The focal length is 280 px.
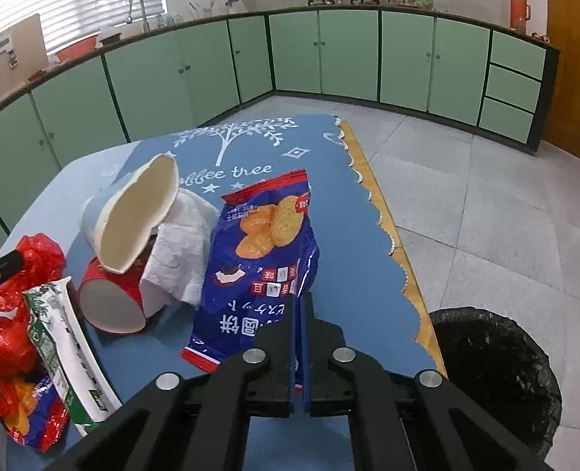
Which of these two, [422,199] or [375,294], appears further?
[422,199]

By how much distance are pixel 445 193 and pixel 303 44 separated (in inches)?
62.31

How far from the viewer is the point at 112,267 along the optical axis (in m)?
0.135

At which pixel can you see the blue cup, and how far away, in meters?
[133,215], 0.145 meters

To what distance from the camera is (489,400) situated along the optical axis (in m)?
0.350

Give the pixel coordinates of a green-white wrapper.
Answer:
(61, 347)

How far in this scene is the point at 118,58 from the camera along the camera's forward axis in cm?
105.1

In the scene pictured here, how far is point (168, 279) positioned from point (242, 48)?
7.064 ft

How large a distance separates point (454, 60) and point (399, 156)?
2.747 ft

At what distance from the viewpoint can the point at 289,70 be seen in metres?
2.002

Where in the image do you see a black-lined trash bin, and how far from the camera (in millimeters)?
(496, 369), 338 millimeters

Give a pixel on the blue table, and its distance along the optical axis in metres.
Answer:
[342, 202], 0.258 metres

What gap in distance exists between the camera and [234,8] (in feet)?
6.340

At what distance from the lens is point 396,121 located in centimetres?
165.1

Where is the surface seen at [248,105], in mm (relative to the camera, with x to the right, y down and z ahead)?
(-338, -1043, 2048)

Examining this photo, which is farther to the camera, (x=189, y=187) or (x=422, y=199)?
(x=422, y=199)

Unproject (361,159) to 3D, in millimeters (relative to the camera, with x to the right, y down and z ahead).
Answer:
(90, -96, 335)

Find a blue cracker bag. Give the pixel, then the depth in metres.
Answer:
(261, 256), 0.150 metres

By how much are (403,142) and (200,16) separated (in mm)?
1979

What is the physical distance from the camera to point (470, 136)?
4.850ft

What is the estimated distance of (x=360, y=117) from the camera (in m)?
1.706

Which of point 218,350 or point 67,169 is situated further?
point 67,169
